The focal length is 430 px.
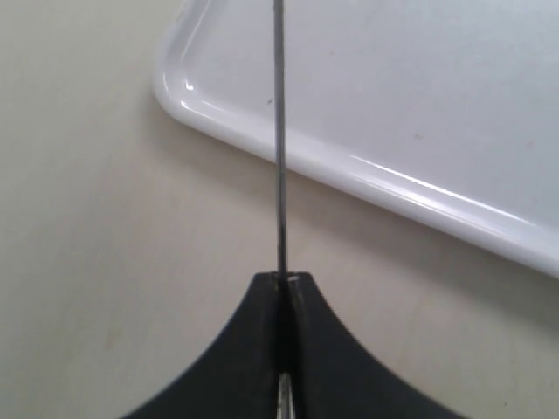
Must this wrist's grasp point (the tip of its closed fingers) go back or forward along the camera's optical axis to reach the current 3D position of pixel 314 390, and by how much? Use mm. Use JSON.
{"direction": "back", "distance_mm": 55}

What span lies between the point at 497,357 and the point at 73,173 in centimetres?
19.7

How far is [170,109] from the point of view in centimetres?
19.8

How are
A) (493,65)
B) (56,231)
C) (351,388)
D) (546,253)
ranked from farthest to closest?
(56,231) > (493,65) > (546,253) > (351,388)

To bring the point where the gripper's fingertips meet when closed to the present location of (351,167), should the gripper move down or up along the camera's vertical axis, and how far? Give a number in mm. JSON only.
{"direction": "up", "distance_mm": 41}

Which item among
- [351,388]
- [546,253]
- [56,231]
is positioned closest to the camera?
[351,388]

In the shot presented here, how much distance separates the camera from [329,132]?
18.8 cm

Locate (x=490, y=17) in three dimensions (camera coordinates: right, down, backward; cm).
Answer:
(9.1, -7.4, -18.7)

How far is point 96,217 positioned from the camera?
0.658ft

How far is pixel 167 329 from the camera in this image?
0.594 feet

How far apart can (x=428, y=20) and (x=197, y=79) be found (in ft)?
0.355

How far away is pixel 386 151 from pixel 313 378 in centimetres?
12.7

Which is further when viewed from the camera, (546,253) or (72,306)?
(72,306)

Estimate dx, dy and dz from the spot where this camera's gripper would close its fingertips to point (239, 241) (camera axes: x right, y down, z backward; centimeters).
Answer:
(-1.8, -1.0, -6.4)

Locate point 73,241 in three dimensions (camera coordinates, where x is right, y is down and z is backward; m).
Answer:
(-0.094, 0.024, -0.200)

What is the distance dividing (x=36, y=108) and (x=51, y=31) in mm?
45

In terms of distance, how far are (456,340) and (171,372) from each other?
112 mm

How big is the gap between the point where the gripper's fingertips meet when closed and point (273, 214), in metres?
0.068

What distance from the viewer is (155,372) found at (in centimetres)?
17.7

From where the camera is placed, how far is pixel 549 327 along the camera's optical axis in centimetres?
15.4

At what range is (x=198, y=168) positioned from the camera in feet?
0.645

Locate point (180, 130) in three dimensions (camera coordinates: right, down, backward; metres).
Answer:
(-0.046, -0.028, -0.203)

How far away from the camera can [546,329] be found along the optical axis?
154 mm

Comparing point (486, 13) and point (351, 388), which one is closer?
point (351, 388)

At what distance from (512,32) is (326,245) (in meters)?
0.119

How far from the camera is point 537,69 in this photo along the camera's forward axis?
17.7 centimetres

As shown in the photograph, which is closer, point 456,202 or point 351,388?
point 351,388
